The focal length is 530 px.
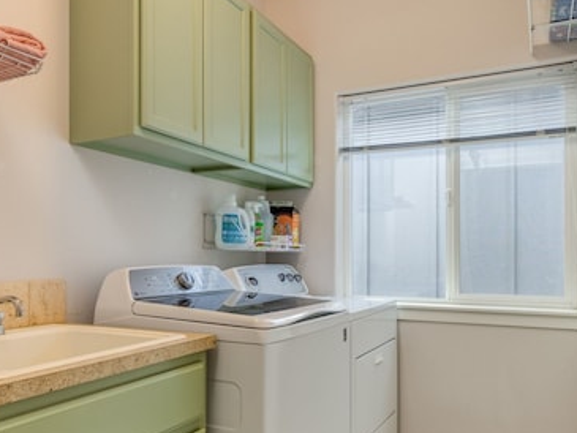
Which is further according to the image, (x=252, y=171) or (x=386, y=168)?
(x=386, y=168)

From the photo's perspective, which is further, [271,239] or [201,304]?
[271,239]

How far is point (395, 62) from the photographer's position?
9.83 feet

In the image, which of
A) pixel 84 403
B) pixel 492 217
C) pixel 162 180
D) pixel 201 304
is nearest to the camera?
pixel 84 403

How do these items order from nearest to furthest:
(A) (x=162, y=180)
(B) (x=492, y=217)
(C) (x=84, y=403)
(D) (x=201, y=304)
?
(C) (x=84, y=403) < (D) (x=201, y=304) < (A) (x=162, y=180) < (B) (x=492, y=217)

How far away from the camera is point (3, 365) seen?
1.47 metres

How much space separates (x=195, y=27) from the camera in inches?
82.2

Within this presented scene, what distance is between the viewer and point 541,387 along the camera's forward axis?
255cm

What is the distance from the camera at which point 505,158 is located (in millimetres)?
2812

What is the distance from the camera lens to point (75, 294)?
6.14 ft

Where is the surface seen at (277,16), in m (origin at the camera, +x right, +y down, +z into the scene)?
(-0.07, -1.19, 3.31)

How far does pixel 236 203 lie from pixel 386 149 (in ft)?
3.09

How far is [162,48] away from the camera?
6.25 ft

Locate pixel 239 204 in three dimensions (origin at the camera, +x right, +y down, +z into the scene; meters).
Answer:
(-0.27, -0.06, 2.89)

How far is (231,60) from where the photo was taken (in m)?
2.33

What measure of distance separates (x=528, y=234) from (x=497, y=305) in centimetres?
39

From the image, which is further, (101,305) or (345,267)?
(345,267)

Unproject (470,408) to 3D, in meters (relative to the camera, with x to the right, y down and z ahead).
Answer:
(0.92, 0.98, 2.67)

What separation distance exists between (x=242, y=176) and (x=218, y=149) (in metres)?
0.53

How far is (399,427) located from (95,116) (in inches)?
85.3

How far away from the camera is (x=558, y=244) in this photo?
2.67 m

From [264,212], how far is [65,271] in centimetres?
126

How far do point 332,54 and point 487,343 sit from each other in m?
1.80
